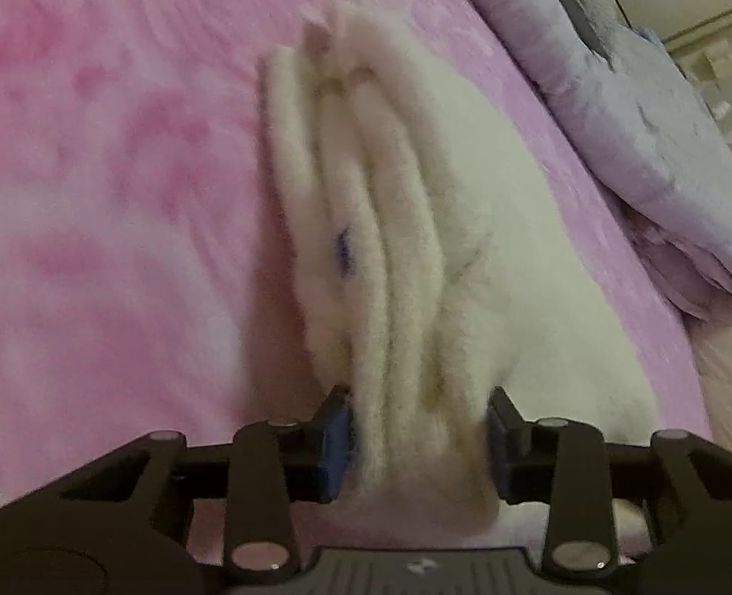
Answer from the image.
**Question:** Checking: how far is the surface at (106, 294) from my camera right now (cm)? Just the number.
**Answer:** 14.6

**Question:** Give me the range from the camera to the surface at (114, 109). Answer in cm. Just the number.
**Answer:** 16.9

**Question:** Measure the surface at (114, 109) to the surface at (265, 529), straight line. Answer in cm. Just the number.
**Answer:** 15.6

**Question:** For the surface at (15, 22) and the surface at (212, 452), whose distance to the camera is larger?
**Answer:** surface at (15, 22)

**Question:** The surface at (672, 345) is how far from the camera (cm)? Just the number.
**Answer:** 105.6

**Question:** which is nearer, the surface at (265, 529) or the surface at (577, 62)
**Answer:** surface at (265, 529)

